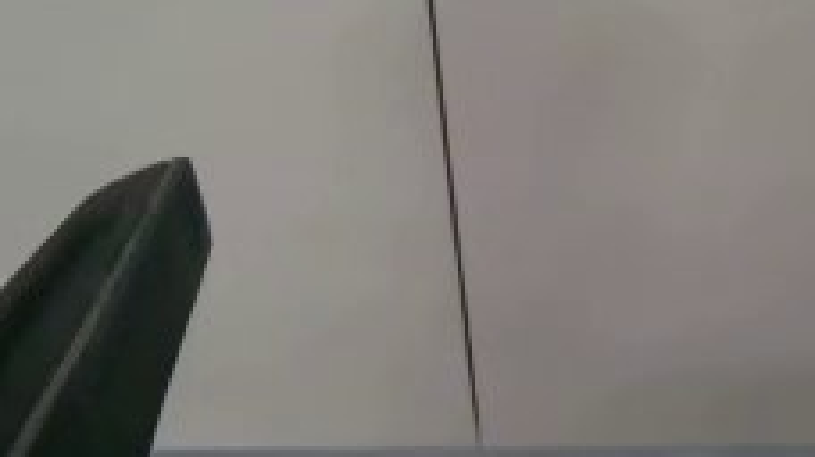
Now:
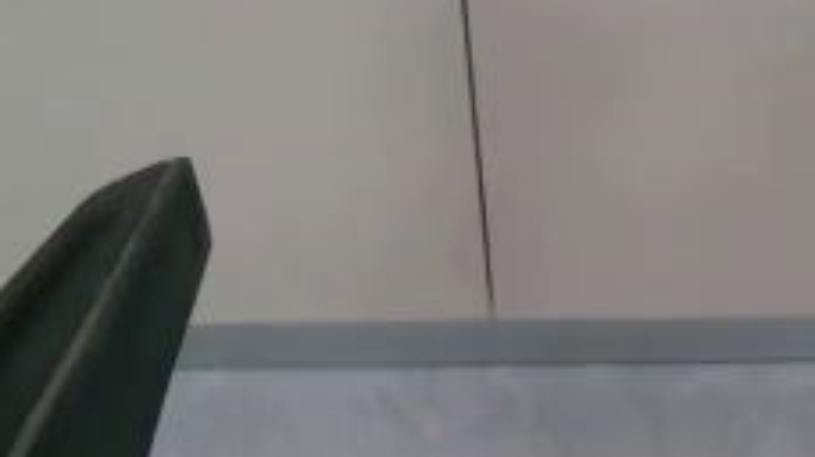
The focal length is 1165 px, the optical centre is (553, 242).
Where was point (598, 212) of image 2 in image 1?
[597, 338]
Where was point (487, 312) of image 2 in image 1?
[474, 439]
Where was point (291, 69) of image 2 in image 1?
[247, 192]
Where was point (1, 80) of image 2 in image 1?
out of view
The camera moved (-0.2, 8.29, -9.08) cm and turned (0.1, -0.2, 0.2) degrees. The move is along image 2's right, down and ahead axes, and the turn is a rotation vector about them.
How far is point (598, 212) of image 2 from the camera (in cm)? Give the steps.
Same point in image 1: (597, 338)
Lens distortion: small
Corrected for the turn = (597, 338) rotated by (-0.1, 0.2, -0.2) degrees = (601, 340)
Shift in y = 340 − 212 = 128 px
Pixels from centre = 340 − 242 = 98 px
Depth = (focal length × move down − pixels from centre × move ahead) ÷ shift = (1165 × 8.29 − 98 × (-9.08)) ÷ 128 = (9657.85 − (-889.84)) ÷ 128 = 10547.69 ÷ 128 = 82.4 cm
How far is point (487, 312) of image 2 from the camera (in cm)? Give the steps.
Same point in image 1: (474, 439)
Lens distortion: small
Corrected for the turn = (474, 439) rotated by (-0.1, 0.2, -0.2) degrees = (479, 441)
Shift in y = 441 − 312 = 129 px
Pixels from centre = 441 − 242 = 199 px
Depth = (focal length × move down − pixels from centre × move ahead) ÷ shift = (1165 × 8.29 − 199 × (-9.08)) ÷ 129 = (9657.85 − (-1806.92)) ÷ 129 = 11464.77 ÷ 129 = 88.9 cm
